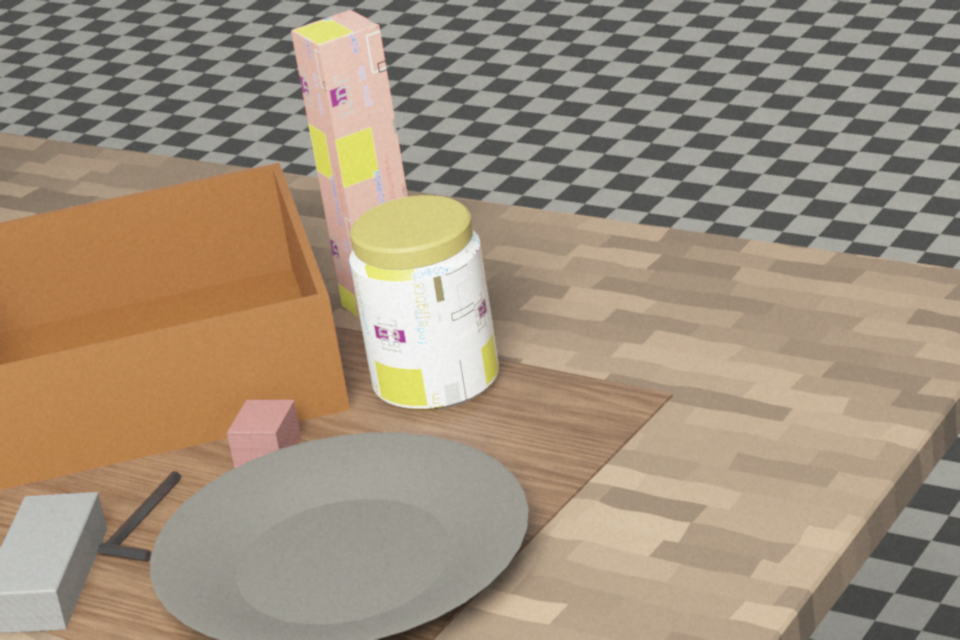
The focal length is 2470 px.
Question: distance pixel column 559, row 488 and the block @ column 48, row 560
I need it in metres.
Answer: 0.30m

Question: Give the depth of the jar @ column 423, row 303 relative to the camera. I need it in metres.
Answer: 1.50m

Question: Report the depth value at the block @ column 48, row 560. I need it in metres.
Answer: 1.40m

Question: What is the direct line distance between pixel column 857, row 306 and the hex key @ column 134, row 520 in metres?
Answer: 0.48m

